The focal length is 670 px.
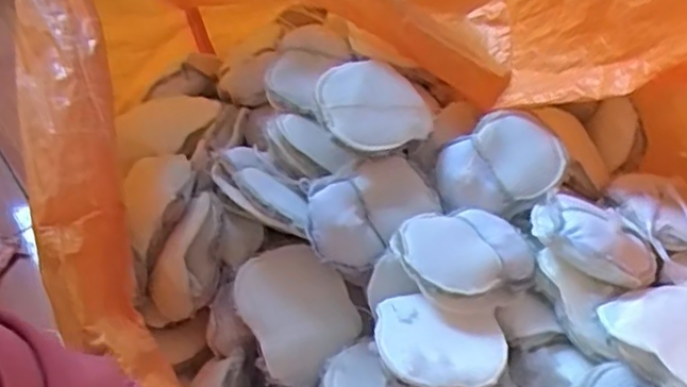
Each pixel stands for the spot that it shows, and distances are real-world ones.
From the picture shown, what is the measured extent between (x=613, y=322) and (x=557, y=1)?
482mm

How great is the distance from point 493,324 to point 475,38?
0.535m

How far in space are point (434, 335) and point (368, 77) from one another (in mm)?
376

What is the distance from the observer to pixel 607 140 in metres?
1.052

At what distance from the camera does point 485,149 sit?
91.2cm

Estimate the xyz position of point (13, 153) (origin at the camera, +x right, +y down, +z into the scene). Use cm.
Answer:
(-64.0, -7.7, 128.9)

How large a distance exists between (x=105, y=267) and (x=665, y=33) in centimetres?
69.4

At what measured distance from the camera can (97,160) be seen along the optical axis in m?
0.699

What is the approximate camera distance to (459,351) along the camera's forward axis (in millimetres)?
727

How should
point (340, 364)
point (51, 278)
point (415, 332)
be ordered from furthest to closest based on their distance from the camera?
point (340, 364) > point (415, 332) > point (51, 278)

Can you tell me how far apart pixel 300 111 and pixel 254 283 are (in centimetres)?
25.1

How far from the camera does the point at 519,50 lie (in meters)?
1.020

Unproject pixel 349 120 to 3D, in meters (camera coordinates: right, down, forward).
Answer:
(0.008, -0.098, 0.895)

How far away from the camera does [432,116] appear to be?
0.944 metres

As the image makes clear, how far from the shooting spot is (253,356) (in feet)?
2.711

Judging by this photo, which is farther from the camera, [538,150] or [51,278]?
[538,150]

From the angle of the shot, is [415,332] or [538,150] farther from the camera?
[538,150]

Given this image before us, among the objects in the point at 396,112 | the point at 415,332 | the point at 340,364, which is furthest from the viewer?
the point at 396,112

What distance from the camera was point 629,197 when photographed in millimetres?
897

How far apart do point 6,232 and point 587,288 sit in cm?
92.2

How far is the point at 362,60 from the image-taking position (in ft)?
3.100

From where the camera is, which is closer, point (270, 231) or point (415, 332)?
point (415, 332)

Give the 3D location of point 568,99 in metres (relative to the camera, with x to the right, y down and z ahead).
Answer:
(0.300, -0.125, 0.886)
